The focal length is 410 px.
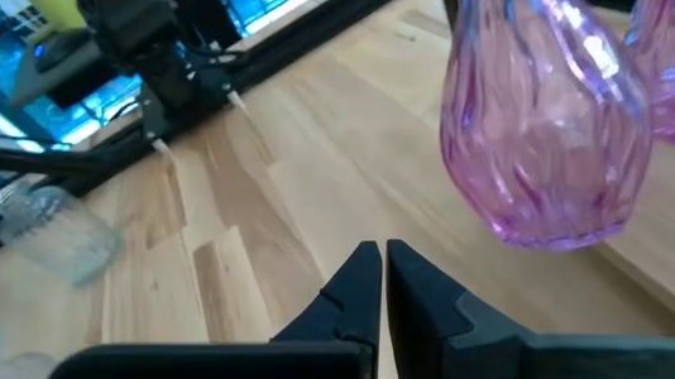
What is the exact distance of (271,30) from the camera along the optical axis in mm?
622

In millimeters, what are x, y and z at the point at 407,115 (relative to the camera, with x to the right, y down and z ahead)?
(61, -65, 357)

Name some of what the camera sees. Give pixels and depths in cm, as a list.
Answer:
- held vase (549,124): 10.9 cm

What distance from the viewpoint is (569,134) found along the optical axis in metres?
0.108

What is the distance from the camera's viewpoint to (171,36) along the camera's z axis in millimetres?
453

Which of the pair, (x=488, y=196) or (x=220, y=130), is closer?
(x=488, y=196)

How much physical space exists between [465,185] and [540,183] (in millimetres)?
21

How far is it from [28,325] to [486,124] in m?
0.431

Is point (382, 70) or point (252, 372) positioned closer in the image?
point (252, 372)

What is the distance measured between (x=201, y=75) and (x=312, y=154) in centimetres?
24.9

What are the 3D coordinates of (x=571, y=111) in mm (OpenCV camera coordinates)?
(62, -20, 107)

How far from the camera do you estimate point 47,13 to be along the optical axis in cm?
80.6

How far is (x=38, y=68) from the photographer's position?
78.4cm

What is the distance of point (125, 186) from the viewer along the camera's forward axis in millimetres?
479

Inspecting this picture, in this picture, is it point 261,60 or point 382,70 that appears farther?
point 261,60

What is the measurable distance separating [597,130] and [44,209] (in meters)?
0.393

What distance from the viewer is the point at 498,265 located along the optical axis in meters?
0.229

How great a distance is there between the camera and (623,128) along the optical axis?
0.352ft
